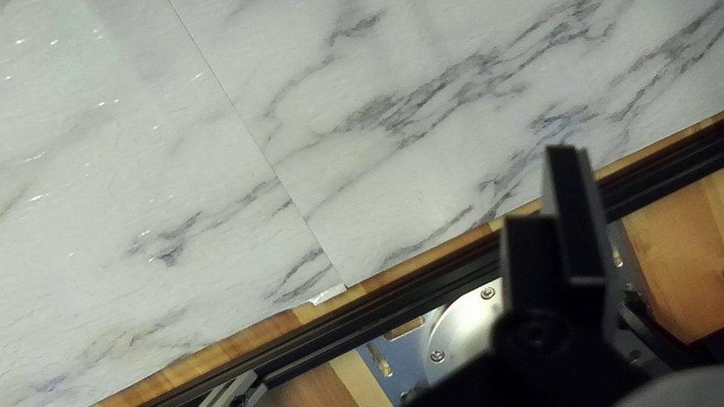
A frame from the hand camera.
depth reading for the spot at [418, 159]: 50 centimetres
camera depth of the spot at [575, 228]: 12 centimetres
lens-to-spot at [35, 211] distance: 50 centimetres
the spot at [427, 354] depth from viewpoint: 57 centimetres
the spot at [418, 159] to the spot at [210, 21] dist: 14 centimetres
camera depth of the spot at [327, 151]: 49 centimetres
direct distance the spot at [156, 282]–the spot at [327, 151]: 13 centimetres
